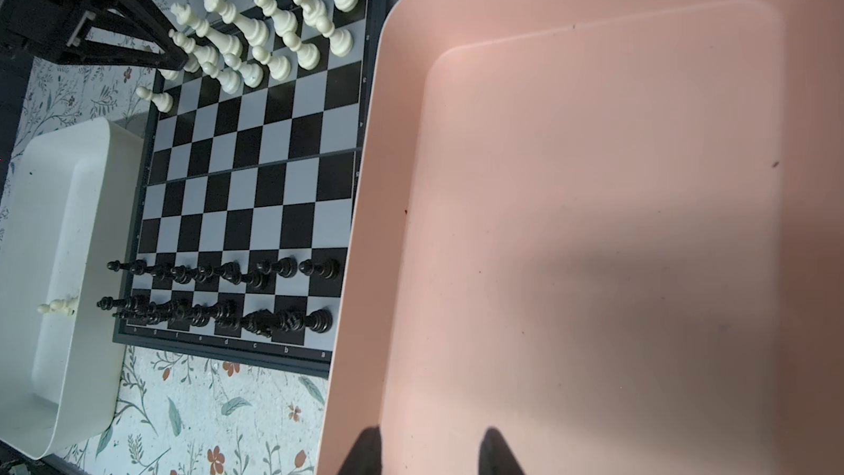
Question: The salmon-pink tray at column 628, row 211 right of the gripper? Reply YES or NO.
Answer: YES.

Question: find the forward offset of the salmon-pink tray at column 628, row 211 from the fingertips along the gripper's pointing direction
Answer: 9 centimeters.

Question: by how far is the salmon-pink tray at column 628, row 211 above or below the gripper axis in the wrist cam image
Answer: Up: 3 centimeters.

